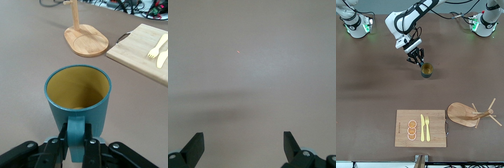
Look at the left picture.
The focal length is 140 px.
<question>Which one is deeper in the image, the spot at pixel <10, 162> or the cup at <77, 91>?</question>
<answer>The cup at <77, 91></answer>
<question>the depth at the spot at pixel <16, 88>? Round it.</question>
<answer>0.39 m</answer>
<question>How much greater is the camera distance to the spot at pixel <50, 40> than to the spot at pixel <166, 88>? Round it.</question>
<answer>0.19 m</answer>
